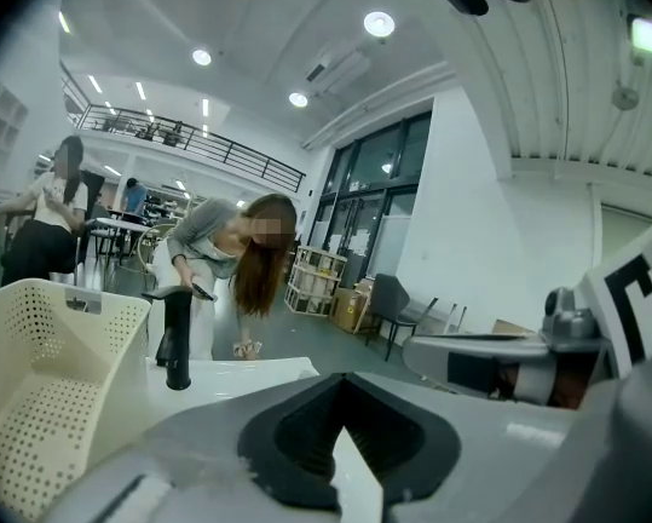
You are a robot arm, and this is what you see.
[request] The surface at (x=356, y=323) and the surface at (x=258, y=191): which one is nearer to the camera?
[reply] the surface at (x=356, y=323)
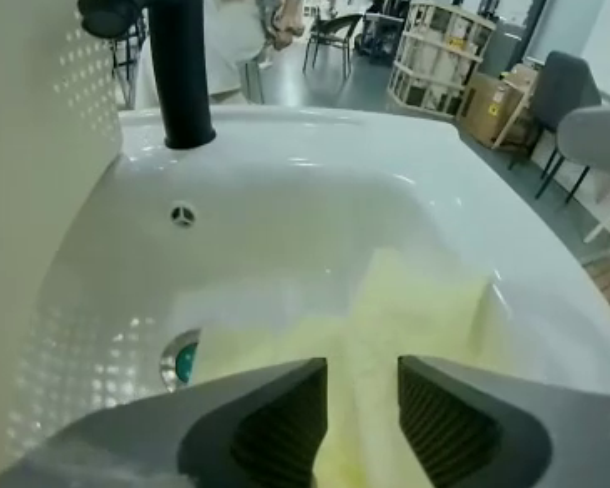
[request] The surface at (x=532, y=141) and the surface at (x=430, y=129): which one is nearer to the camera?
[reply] the surface at (x=430, y=129)
